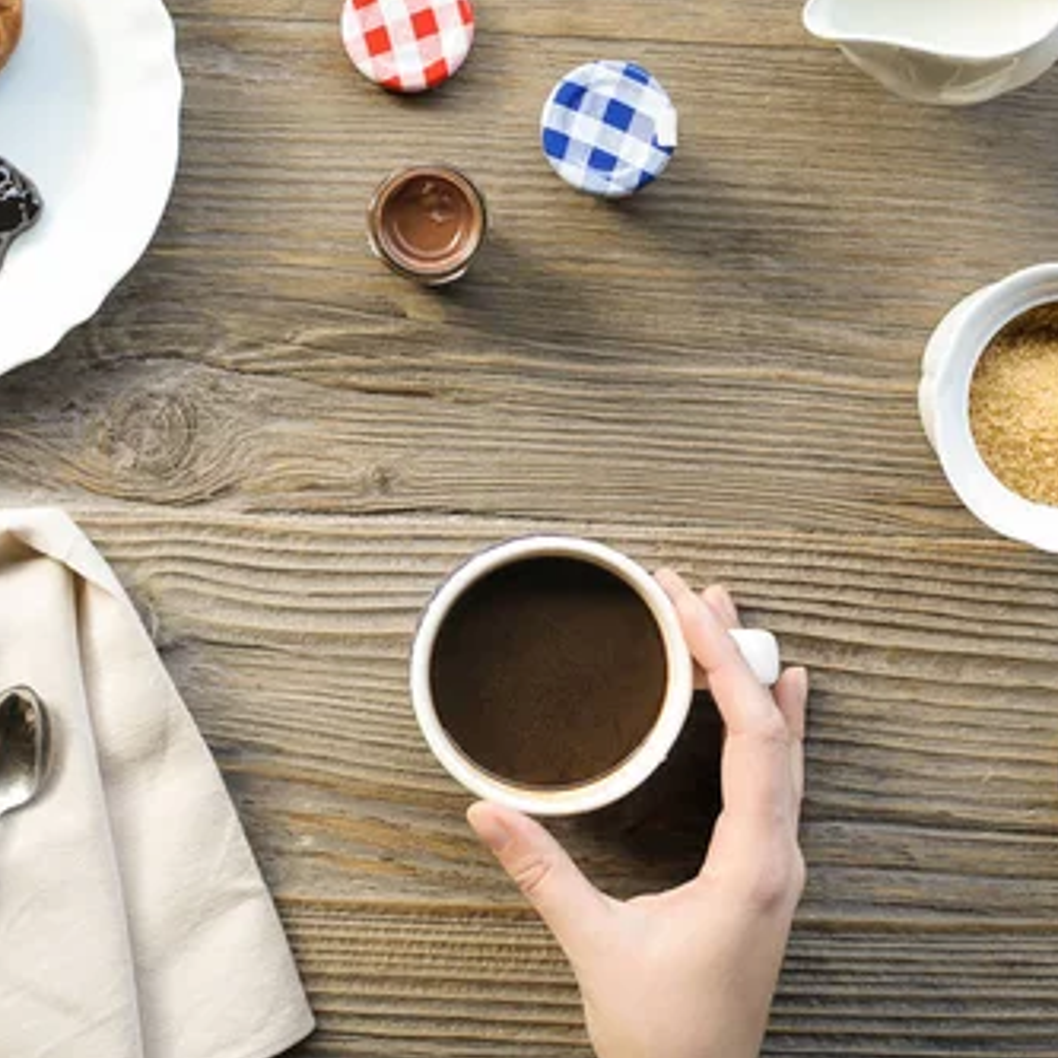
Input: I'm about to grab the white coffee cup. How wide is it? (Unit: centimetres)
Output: 9.1 cm
